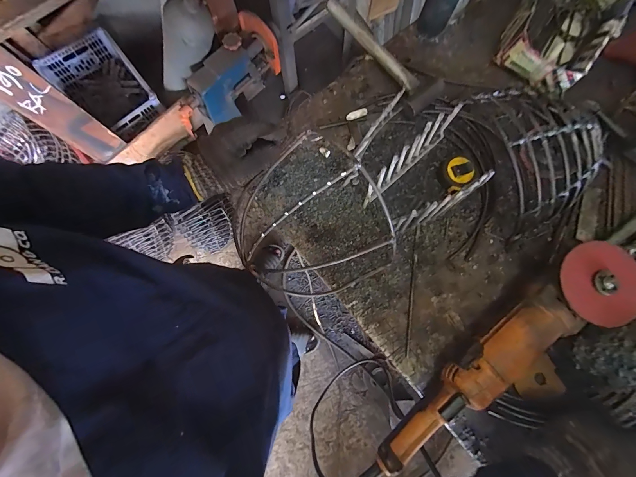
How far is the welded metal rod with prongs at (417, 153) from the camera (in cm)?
42.5
